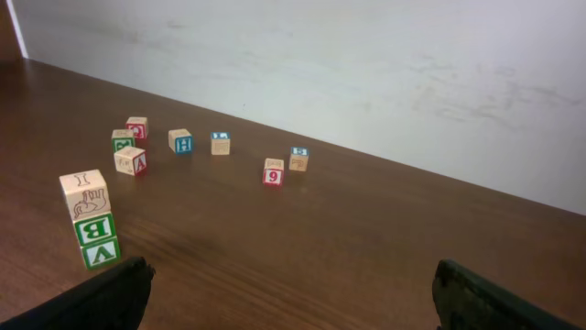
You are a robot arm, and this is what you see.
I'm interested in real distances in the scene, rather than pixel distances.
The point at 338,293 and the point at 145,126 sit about 43.0 cm from each other.
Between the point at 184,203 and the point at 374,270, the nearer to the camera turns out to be the point at 374,270.
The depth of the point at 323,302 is 29.4 cm.
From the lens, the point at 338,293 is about 30.5 cm away.
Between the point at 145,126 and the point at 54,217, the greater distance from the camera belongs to the point at 145,126.
